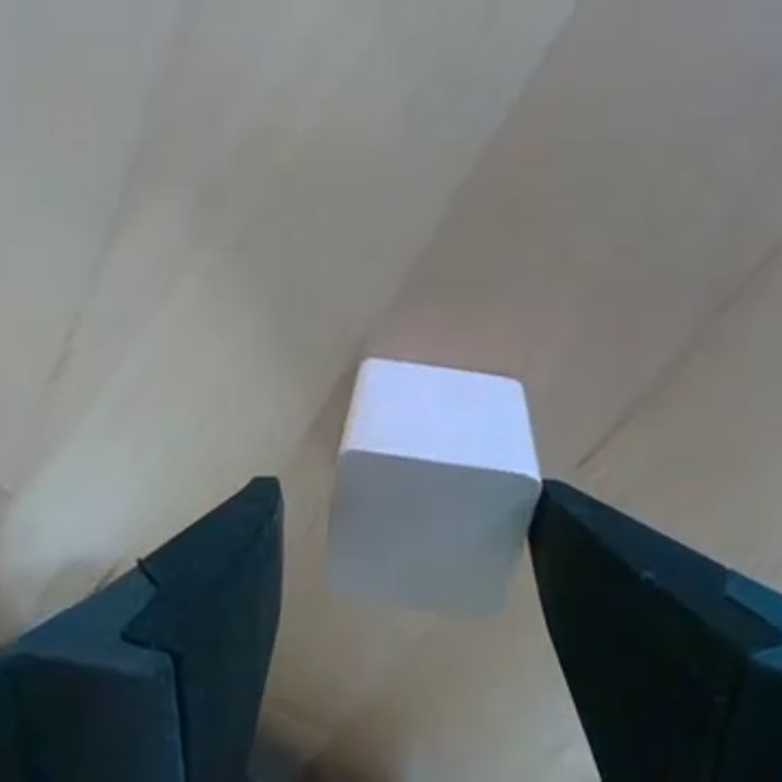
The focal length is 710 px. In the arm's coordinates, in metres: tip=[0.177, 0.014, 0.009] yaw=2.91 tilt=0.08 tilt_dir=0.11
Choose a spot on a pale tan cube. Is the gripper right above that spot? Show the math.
Pale tan cube: pixel (431, 483)
Spot straight below the gripper: (404, 520)
Gap right in the picture ≈ 0.003 m
Gap up in the picture ≈ 0.011 m
Picture right, in the arm's axes = (cos(yaw), sin(yaw)) = (cos(2.91), sin(2.91)) = (-0.973, 0.230)
Picture up, in the arm's axes = (-sin(yaw), cos(yaw)) = (-0.230, -0.973)
Move = gap right × picture right + gap up × picture up = 0.003 × (-0.973, 0.230) + 0.011 × (-0.230, -0.973) = (-0.005, -0.010) m
New position = tip + move = (0.177, 0.014) + (-0.005, -0.010) = (0.172, 0.004) m
Length of the move = √((-0.005)² + (-0.010)²) = 0.011 m
Lined up (within 0.02 m)? 0.011 < 0.02, so yes
